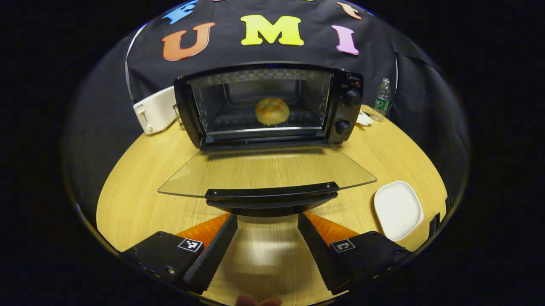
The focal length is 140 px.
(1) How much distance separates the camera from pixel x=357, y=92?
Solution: about 6.8 inches
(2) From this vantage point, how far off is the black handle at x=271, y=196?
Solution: about 4.3 inches
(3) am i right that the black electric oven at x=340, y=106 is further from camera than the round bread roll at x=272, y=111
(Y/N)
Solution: N
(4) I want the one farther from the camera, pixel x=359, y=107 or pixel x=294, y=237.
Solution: pixel x=359, y=107
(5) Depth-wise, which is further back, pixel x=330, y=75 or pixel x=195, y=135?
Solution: pixel x=195, y=135
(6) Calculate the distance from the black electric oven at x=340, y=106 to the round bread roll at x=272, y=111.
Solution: about 5.0 inches
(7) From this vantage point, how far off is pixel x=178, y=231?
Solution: about 5.4 inches
